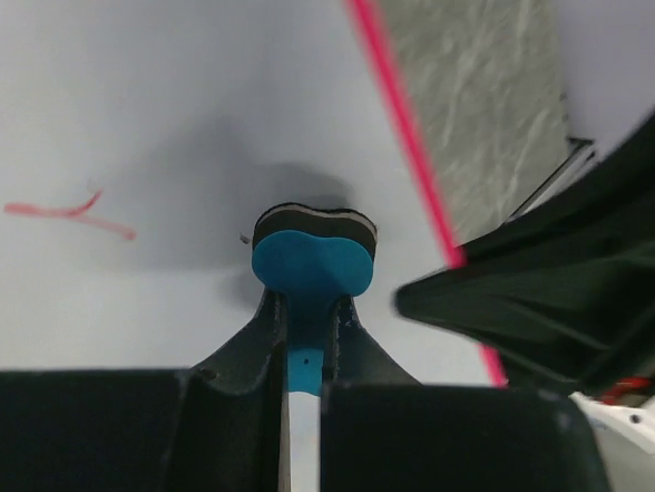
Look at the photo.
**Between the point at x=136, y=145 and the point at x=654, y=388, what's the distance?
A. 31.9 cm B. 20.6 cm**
B. 20.6 cm

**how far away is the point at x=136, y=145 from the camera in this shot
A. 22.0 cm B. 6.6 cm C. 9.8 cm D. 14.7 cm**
D. 14.7 cm

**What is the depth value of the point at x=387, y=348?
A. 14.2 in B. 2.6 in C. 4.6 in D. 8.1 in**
D. 8.1 in

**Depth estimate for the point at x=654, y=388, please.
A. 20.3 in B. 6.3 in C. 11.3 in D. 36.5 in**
B. 6.3 in

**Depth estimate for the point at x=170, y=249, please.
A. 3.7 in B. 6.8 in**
B. 6.8 in

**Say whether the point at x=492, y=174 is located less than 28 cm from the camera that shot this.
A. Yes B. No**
B. No

